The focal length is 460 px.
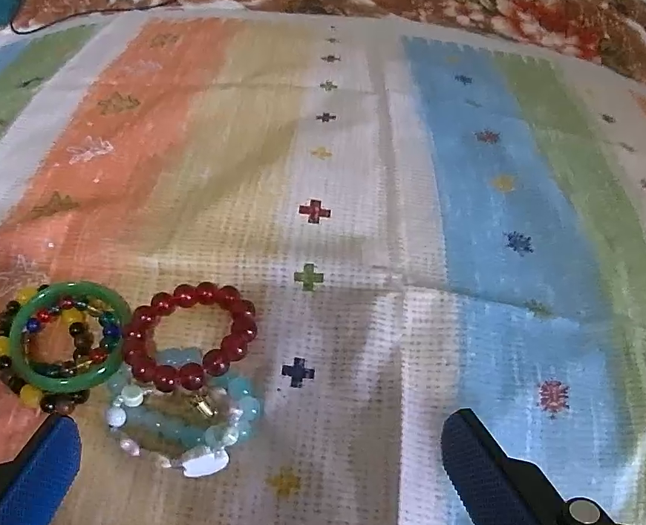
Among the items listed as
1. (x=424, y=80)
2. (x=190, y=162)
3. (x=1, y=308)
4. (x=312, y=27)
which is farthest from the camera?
(x=312, y=27)

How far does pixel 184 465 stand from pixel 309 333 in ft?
0.309

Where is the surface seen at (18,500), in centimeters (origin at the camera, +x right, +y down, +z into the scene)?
(-5.8, 4.6, 6.5)

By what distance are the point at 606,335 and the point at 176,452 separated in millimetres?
263

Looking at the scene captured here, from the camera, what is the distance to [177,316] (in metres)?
0.245

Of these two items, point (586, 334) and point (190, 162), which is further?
point (190, 162)

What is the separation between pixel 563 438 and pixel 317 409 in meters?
0.136

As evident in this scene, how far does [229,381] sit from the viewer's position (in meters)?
0.220

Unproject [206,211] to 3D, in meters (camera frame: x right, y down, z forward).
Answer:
(-0.076, -0.034, 0.292)

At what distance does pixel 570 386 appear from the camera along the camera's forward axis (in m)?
0.227

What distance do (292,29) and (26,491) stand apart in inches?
21.31

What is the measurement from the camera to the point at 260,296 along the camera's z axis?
9.98 inches

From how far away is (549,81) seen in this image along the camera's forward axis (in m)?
0.479

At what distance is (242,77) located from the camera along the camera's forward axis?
413 mm

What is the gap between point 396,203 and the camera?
30.6cm

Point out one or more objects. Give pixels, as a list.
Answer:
- pale blue bracelets [188, 426]
- green bangle [67, 337]

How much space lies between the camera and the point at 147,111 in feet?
1.220
